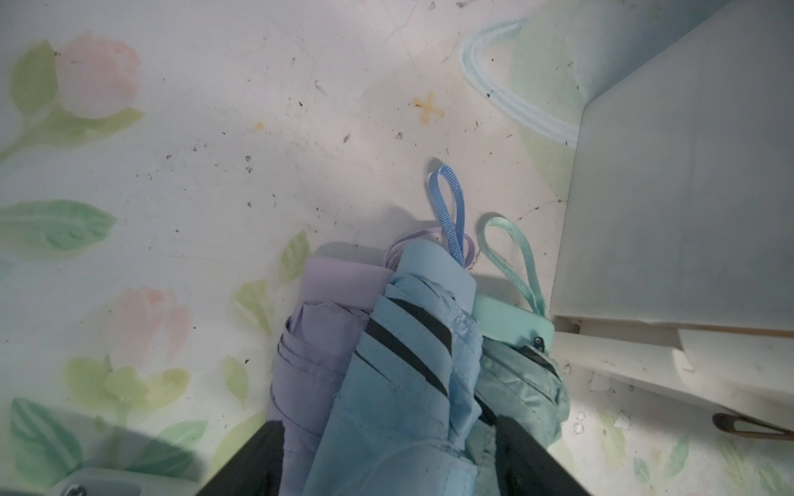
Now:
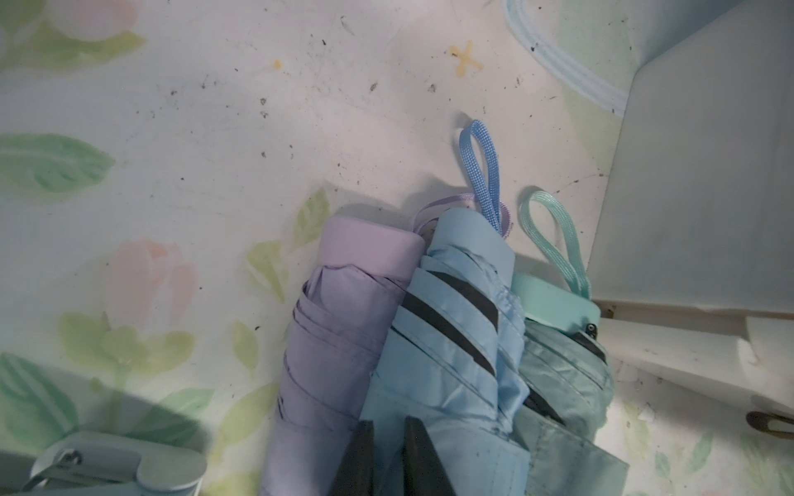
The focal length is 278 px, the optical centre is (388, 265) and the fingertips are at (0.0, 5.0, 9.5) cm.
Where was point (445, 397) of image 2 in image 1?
[399, 417]
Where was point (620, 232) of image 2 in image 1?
[578, 253]
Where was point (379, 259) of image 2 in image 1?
[353, 293]
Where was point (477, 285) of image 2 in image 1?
[431, 310]
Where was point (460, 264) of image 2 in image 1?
[417, 291]
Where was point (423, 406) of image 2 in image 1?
[380, 427]
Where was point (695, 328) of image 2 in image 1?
[644, 339]
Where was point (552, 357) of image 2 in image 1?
[500, 370]
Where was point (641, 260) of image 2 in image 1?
[596, 278]
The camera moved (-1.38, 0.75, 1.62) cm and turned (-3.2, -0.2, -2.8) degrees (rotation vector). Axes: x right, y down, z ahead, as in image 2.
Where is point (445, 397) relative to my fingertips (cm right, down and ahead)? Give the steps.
Match in image 1: (399, 417)
Lens distortion: small
Without the rotation = (399, 417) rotated by (3.2, 0.2, 2.8) degrees = (393, 398)
Parallax in x = 393 − 445 = -52 px
Pixels from centre = 393 − 388 = 5 px
Depth = (focal length × move right − pixels from centre × move ahead) / parallax = (278 × (-1.38) − 5 × 1.62) / (-52) = (-383.64 − 8.1) / (-52) = -391.74 / (-52) = 7.5 cm
Right of the camera ≈ 1.6 cm
Down from the camera ≈ 3.3 cm
From the fingertips = (right, down, depth) − fingertips = (1.6, 3.3, 7.5) − (0.0, 5.0, 9.5) = (1.6, -1.7, -2.0) cm
Is that point where the fingertips would close? no
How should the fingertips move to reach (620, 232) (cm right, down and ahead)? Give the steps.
Match in image 1: (578, 253)
Lens distortion: small
Without the rotation = (578, 253) rotated by (3.2, 0.2, 2.8) degrees = (581, 247)
Parallax in x = 581 − 620 = -39 px
Pixels from centre = 581 − 388 = 193 px
Depth = (focal length × move right − pixels from centre × move ahead) / parallax = (278 × (-1.38) − 193 × 1.62) / (-39) = (-383.64 − 312.66) / (-39) = -696.3 / (-39) = 17.9 cm
Right of the camera = (x − centre x) × depth / focal length = (620 − 388) × 17.9 / 278 = 14.9 cm
Down from the camera = (y − centre y) × depth / focal length = (232 − 265) × 17.9 / 278 = -2.1 cm
From the fingertips = (right, down, depth) − fingertips = (14.9, -2.1, 17.9) − (0.0, 5.0, 9.5) = (14.9, -7.1, 8.4) cm
Is that point where the fingertips would close? no
